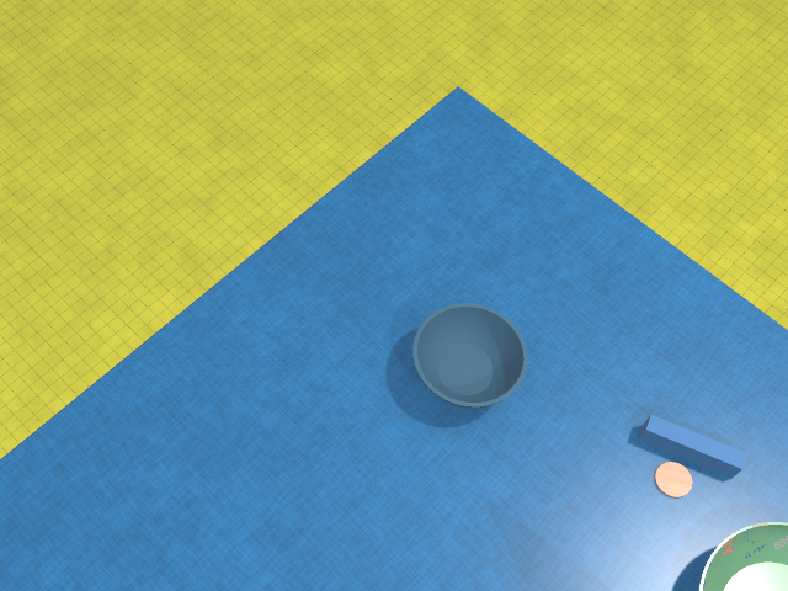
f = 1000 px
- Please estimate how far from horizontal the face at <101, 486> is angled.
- roughly 0°
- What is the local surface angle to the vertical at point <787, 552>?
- roughly 51°
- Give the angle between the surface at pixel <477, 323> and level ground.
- roughly 62°
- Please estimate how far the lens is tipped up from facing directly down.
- roughly 29°
